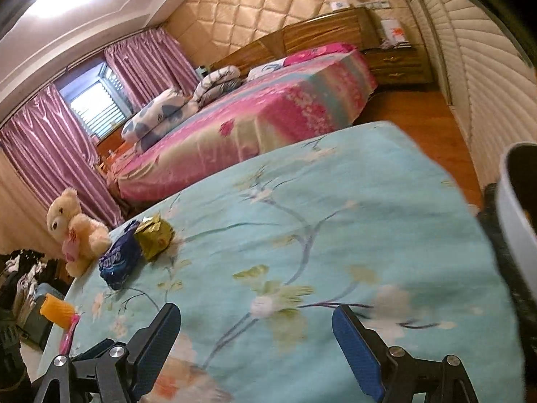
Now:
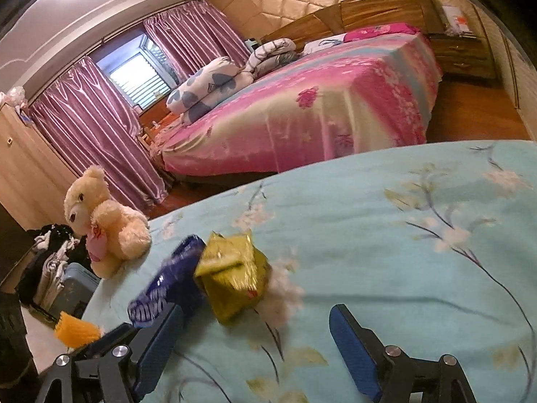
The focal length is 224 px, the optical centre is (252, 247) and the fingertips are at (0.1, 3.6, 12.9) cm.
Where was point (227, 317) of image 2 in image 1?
[151, 256]
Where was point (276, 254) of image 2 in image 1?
[178, 225]
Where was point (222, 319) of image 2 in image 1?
[149, 258]
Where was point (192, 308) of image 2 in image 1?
[135, 261]
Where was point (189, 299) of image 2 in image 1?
[132, 254]
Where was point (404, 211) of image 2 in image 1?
[242, 190]
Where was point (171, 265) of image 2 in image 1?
[123, 235]
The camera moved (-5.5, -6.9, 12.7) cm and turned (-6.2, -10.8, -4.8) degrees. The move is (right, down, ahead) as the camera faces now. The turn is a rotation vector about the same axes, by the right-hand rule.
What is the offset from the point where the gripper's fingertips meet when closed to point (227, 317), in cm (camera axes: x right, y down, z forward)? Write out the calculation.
In image 1: (151, 256)
Lens distortion: small
Corrected for the turn = (151, 256) rotated by (6.2, 10.8, 4.8) degrees = (199, 226)
Disparity in y = 226 - 317 = -91 px
Pixels from centre = 226 - 247 = -21 px
Depth = (focal length * move down - pixels from centre * move ahead) / disparity = (224 * (-6.9) - (-21) * 12.7) / (-91) = (-1545.6 - (-266.7)) / (-91) = -1278.9 / (-91) = 14.1 cm
Right of the camera = (x - centre x) * depth / focal length = (227 - 252) * 14.1 / 224 = -1.6 cm
Down from the camera = (y - centre y) * depth / focal length = (317 - 247) * 14.1 / 224 = 4.4 cm
Offset = (right, down, depth) - fingertips = (-1.6, 4.4, 14.1) - (0.1, 3.6, 12.9) = (-1.7, 0.8, 1.2) cm
Would the fingertips close on that exact spot? maybe
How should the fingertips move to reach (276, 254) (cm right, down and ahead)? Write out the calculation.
In image 1: (178, 225)
Lens distortion: small
Corrected for the turn = (178, 225) rotated by (6.2, 10.8, 4.8) degrees = (225, 197)
Disparity in y = 197 - 254 = -57 px
Pixels from centre = 197 - 247 = -50 px
Depth = (focal length * move down - pixels from centre * move ahead) / disparity = (224 * (-6.9) - (-50) * 12.7) / (-57) = (-1545.6 - (-635)) / (-57) = -910.6 / (-57) = 16.0 cm
Right of the camera = (x - centre x) * depth / focal length = (276 - 252) * 16.0 / 224 = 1.7 cm
Down from the camera = (y - centre y) * depth / focal length = (254 - 247) * 16.0 / 224 = 0.5 cm
Offset = (right, down, depth) - fingertips = (1.7, 0.5, 16.0) - (0.1, 3.6, 12.9) = (1.6, -3.1, 3.1) cm
Would the fingertips close on that exact spot? no
